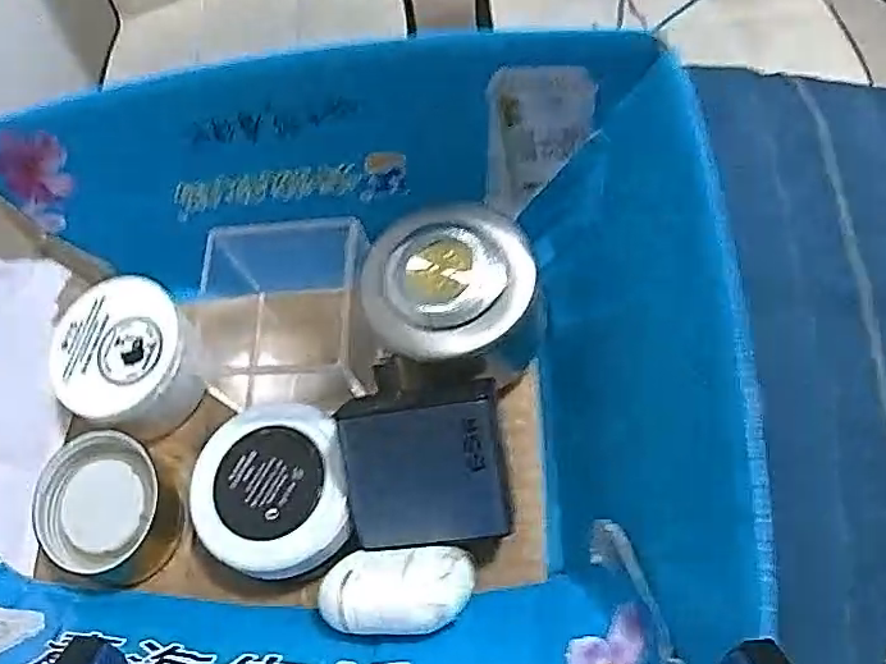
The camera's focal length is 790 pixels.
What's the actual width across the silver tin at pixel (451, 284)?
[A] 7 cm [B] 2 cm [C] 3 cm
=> A
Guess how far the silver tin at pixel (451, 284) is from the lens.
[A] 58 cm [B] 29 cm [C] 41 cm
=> B
